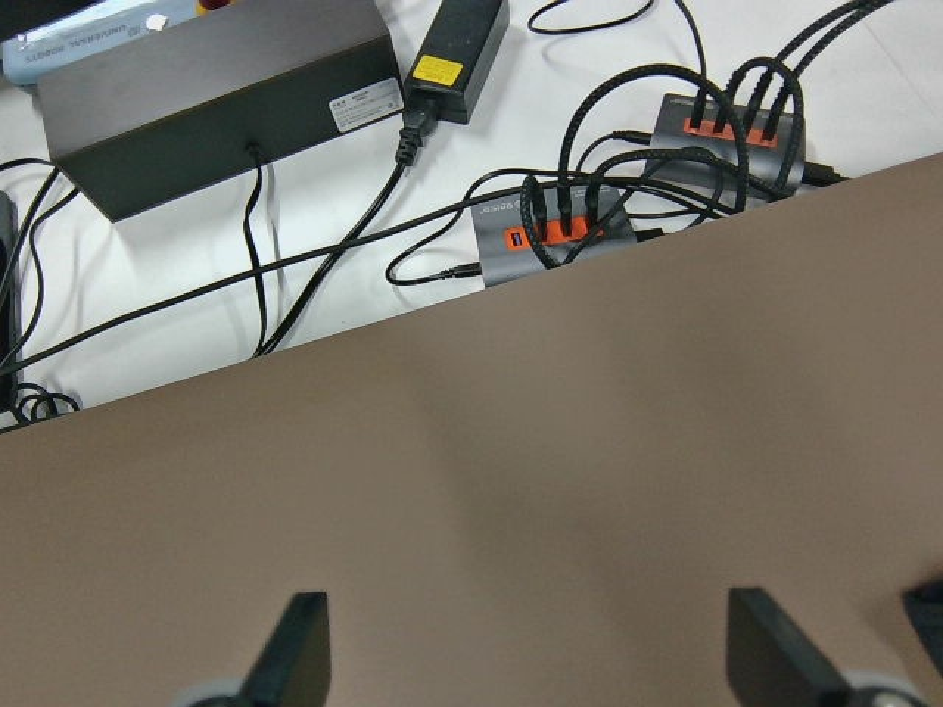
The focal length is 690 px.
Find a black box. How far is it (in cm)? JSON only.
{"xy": [152, 118], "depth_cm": 42.8}
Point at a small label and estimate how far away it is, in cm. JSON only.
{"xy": [374, 102], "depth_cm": 47.9}
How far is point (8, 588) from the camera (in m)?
0.307
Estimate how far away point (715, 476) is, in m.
0.297
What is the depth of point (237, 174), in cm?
48.9
